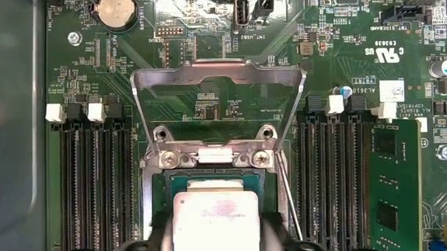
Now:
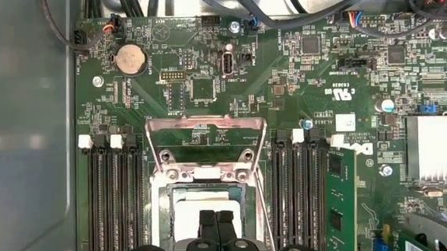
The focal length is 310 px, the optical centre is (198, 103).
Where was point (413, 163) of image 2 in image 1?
out of view
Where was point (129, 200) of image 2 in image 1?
[114, 192]
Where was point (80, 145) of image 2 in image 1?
[48, 118]
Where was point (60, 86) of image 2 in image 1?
[23, 41]
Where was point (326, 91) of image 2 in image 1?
[366, 51]
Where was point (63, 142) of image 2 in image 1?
[28, 116]
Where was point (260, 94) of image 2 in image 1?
[283, 55]
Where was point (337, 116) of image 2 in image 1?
[382, 82]
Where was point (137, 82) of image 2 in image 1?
[126, 40]
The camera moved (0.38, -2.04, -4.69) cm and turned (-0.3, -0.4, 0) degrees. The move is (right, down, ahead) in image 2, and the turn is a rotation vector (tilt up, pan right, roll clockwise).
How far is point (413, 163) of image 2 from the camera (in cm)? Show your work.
Match in image 1: out of view, so can't triangulate
Estimated depth ≈ 19.9 cm
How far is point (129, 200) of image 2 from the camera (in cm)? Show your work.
Match in image 1: (114, 192)
Lens distortion: small
Corrected for the turn = (114, 192) rotated by (0.3, 0.4, 0) degrees = (116, 190)
Disparity in x = 116 - 129 = -13 px
Pixels from centre = 116 - 198 = -82 px
Depth = (focal length × move right - pixels from centre × move ahead) / disparity = (310 × 0.38 - (-82) × (-4.69)) / (-13) = (117.8 - 384.58) / (-13) = -266.78 / (-13) = 20.5 cm
